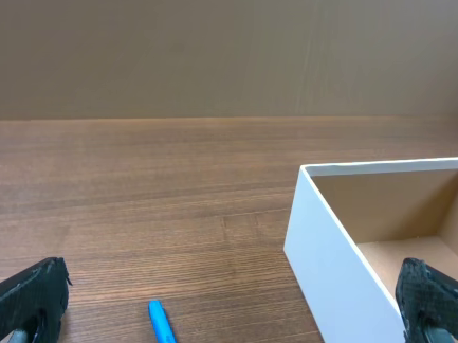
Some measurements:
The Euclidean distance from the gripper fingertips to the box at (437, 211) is 34.4cm.
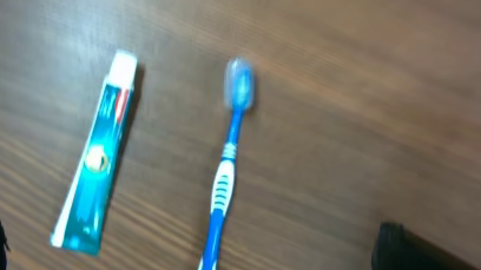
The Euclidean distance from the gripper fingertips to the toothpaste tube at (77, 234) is 20.0cm.
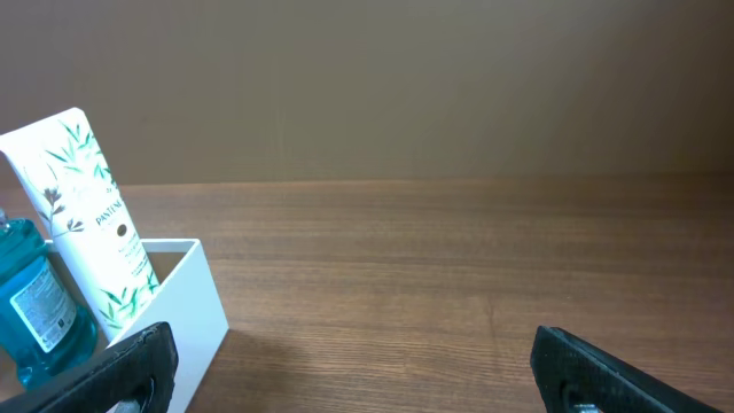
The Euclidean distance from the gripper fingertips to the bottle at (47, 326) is 31.8cm.
